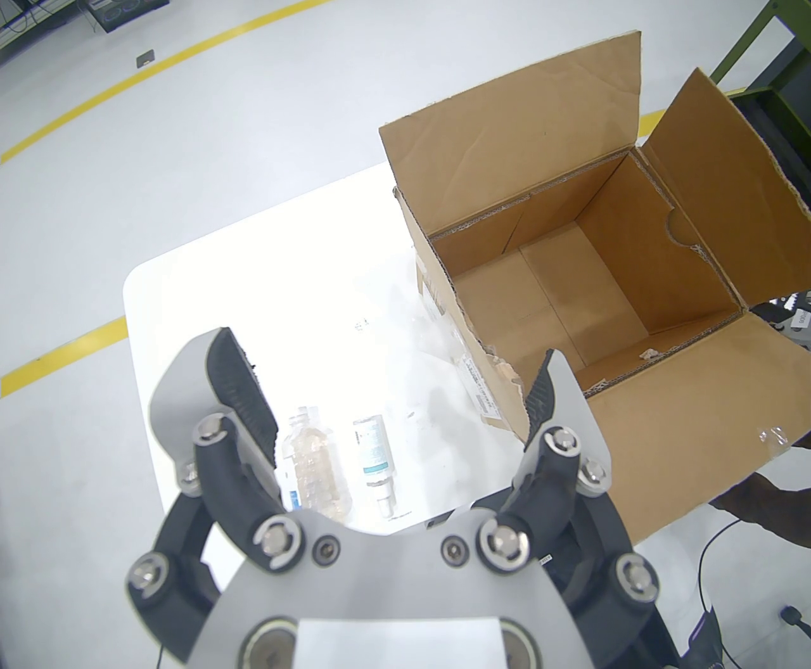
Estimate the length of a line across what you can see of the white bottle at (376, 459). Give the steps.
Real size ≈ 14.4 cm
Opposite edges: (366, 418), (390, 517)
Apparent size = √((390 − 366)² + (517 − 418)²) = 102 px
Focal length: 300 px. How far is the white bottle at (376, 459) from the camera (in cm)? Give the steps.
Distance from the camera = focal length × real size / apparent size = 300 × 14.4 / 102 = 42.4 cm
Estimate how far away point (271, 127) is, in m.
1.243
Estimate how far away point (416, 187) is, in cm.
32.2
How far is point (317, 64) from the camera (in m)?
1.299
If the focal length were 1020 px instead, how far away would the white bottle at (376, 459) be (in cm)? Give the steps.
Distance from the camera = focal length × real size / apparent size = 1020 × 14.4 / 102 = 144.0 cm
